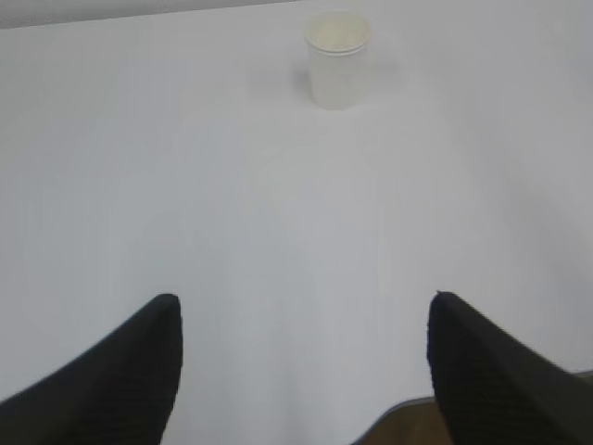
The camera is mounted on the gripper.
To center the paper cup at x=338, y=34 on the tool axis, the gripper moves 3.9cm to the right and 7.2cm up.
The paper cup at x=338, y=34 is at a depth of 48.9cm.
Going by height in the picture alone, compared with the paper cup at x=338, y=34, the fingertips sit lower.
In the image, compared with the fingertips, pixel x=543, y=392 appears lower.
